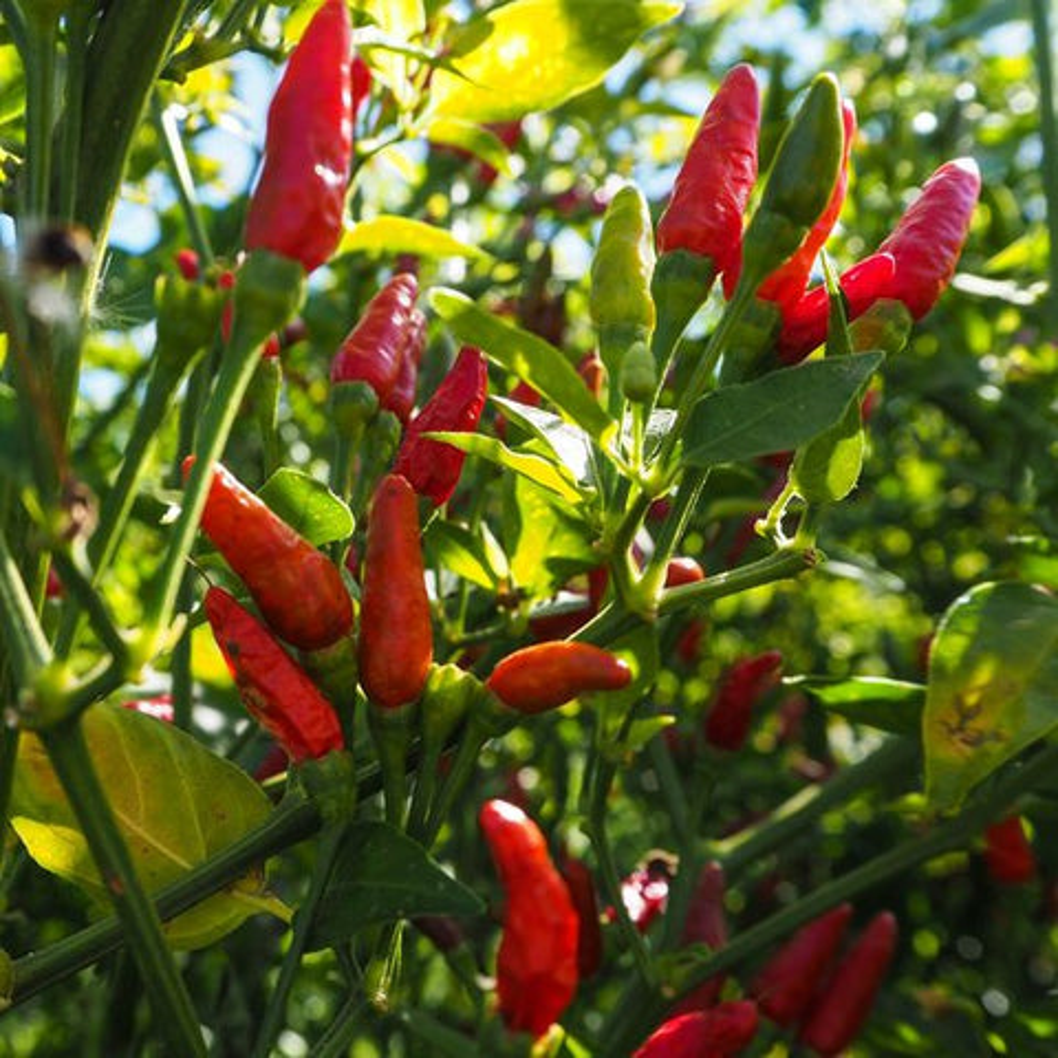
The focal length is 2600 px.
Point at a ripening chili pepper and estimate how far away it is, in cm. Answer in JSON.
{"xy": [530, 922], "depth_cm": 36.5}
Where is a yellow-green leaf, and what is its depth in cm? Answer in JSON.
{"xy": [148, 816], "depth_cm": 35.2}
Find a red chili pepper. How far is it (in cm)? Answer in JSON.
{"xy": [393, 600], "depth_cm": 34.6}
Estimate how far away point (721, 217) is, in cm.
35.9
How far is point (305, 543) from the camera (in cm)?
34.0
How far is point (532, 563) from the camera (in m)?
0.378
